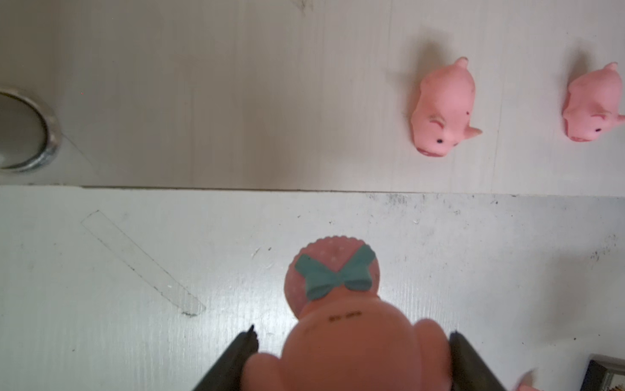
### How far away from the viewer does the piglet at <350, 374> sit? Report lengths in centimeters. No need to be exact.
7

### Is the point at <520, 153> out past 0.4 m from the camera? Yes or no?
no

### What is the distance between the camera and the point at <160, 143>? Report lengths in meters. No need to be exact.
0.14

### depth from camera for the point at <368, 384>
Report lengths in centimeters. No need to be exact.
7

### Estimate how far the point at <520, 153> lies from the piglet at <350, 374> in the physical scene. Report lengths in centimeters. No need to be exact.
19

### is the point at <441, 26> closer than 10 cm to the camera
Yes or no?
no

